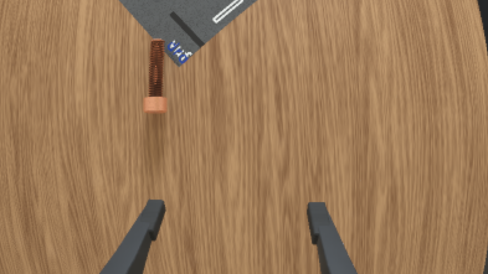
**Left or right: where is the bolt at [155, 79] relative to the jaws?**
left

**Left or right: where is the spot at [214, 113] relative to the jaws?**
left

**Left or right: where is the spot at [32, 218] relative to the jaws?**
left

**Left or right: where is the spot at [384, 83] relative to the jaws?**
right

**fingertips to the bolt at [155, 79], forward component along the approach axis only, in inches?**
around 9.9 inches

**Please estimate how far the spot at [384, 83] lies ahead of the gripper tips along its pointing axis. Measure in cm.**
around 27.6 centimetres

